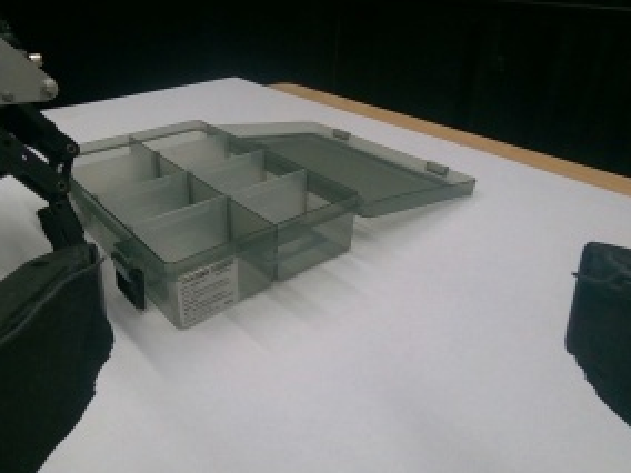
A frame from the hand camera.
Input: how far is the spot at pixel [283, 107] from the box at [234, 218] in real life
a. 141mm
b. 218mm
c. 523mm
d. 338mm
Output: d. 338mm
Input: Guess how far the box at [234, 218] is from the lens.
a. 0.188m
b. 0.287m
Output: b. 0.287m
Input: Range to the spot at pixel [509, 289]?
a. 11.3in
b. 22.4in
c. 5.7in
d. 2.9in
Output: a. 11.3in
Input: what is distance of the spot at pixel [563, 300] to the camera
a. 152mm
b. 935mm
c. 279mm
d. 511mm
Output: c. 279mm
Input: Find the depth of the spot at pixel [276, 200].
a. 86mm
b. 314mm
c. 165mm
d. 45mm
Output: b. 314mm
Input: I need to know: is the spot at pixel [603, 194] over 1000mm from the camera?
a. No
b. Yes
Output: a. No
